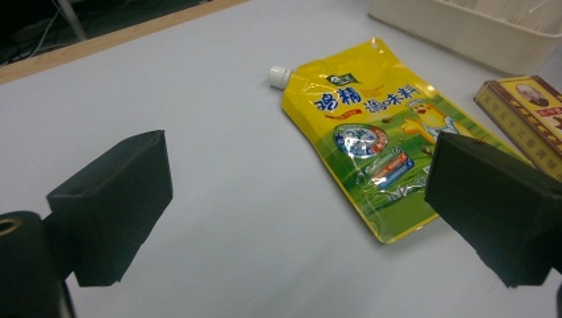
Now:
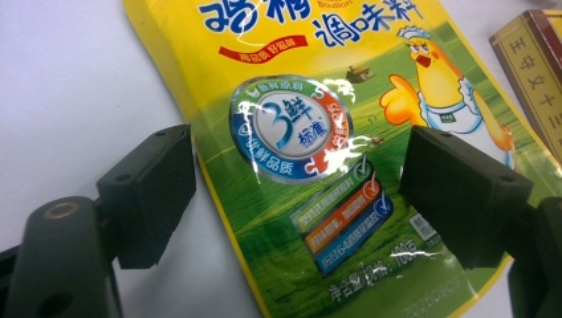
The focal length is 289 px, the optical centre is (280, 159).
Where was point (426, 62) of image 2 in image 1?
[423, 112]
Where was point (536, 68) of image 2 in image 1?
[500, 108]
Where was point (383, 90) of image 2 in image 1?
[401, 123]
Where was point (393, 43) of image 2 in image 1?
[403, 108]
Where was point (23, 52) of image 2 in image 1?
[248, 127]
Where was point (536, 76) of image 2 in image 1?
[501, 112]
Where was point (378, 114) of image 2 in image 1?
[400, 131]
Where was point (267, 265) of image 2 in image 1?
[356, 190]
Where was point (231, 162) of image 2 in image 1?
[336, 154]
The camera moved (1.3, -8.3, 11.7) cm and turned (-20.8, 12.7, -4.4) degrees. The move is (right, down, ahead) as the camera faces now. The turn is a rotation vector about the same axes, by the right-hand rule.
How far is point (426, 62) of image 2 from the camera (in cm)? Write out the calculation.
Match in image 1: (423, 112)
Lens distortion: small
Without the rotation = (423, 112) rotated by (20.8, -12.7, 4.4) degrees = (369, 11)
Parallax in x = 369 − 426 = -57 px
Pixels from centre = 369 − 280 = 89 px
Depth = (focal length × move right − pixels from centre × move ahead) / parallax = (289 × 1.3 − 89 × 11.7) / (-57) = (375.7 − 1041.3) / (-57) = -665.6 / (-57) = 11.7 cm
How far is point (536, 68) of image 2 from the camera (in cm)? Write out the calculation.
Match in image 1: (500, 108)
Lens distortion: small
Without the rotation = (500, 108) rotated by (20.8, -12.7, 4.4) degrees = (438, 18)
Parallax in x = 438 − 536 = -98 px
Pixels from centre = 438 − 280 = 158 px
Depth = (focal length × move right − pixels from centre × move ahead) / parallax = (289 × 1.3 − 158 × 11.7) / (-98) = (375.7 − 1848.6) / (-98) = -1472.9 / (-98) = 15.0 cm
